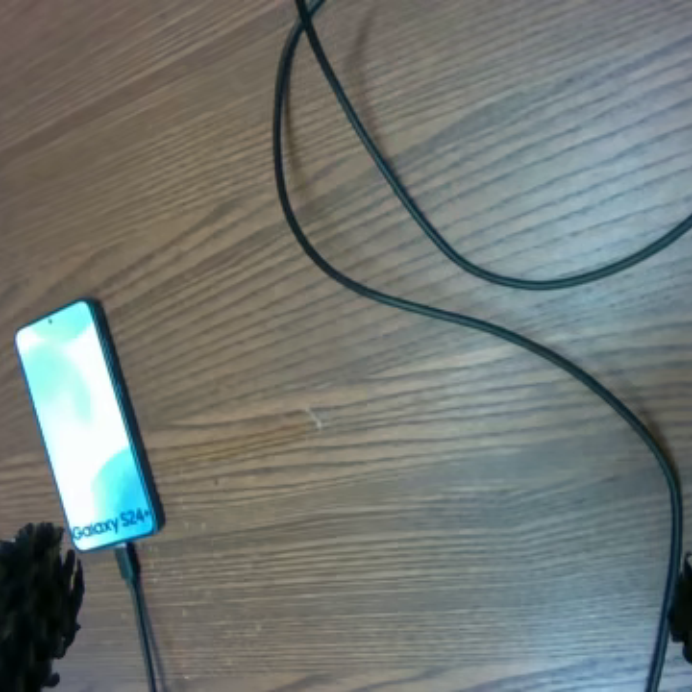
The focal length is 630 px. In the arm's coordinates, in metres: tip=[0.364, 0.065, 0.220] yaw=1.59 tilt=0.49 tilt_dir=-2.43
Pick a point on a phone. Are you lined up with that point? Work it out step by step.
Phone: pixel (66, 354)
Where the gripper would land: (543, 389)
Offset right in the image ≈ -0.307 m
Offset up in the image ≈ 0.009 m
Image right, in the arm's axes = (cos(yaw), sin(yaw)) = (cos(1.59), sin(1.59)) = (-0.019, 1.000)
Image up, in the arm's axes = (-sin(yaw), cos(yaw)) = (-1.000, -0.019)
Move = offset right × image right + offset up × image up = -0.307 × (-0.019, 1.000) + 0.009 × (-1.000, -0.019) = (-0.003, -0.307) m
Target = tip + move = (0.364, 0.065) + (-0.003, -0.307) = (0.361, -0.242) m
Distance to move = √((-0.003)² + (-0.307)²) = 0.307 m
Lined up (within 0.02 m)? 0.307 ≥ 0.02, so no
